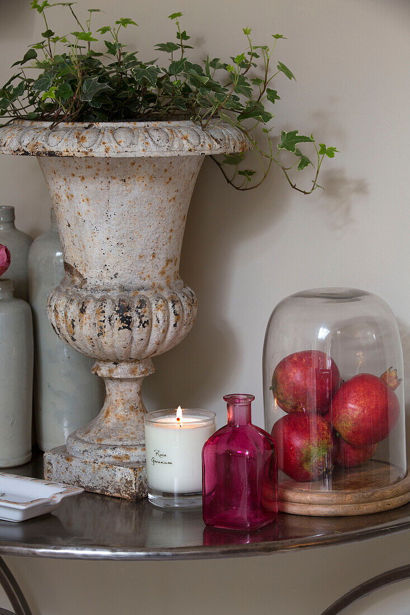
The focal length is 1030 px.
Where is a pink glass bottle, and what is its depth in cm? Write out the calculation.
Position in the image: (239, 472)
Edge pixels: (239, 394), (239, 528)
Apparent span = 528 − 394 = 134 px
Real span ≈ 13.6 cm
Depth = focal length × real span ÷ apparent span = 1030 × 13.6 ÷ 134 = 104.5 cm
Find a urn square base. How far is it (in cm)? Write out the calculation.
Position in the image: (97, 474)
Edge pixels: (43, 462), (147, 487)
Apparent span = √((147 − 43)² + (487 − 462)²) = 107 px
Real span ≈ 11.9 cm
Depth = focal length × real span ÷ apparent span = 1030 × 11.9 ÷ 107 = 114.6 cm
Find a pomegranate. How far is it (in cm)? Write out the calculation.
Position in the image: (365, 410)
Edge pixels: (344, 440), (390, 369)
Apparent span = √((390 − 344)² + (440 − 369)²) = 85 px
Real span ≈ 8.7 cm
Depth = focal length × real span ÷ apparent span = 1030 × 8.7 ÷ 85 = 105.4 cm
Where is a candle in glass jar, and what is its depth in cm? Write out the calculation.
Position in the image: (177, 454)
Edge pixels: (170, 506), (180, 409)
Apparent span = √((180 − 170)² + (506 − 409)²) = 98 px
Real span ≈ 10.4 cm
Depth = focal length × real span ÷ apparent span = 1030 × 10.4 ÷ 98 = 109.3 cm
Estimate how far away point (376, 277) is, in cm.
121.5
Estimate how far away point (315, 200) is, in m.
1.248
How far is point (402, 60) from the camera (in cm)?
117.2
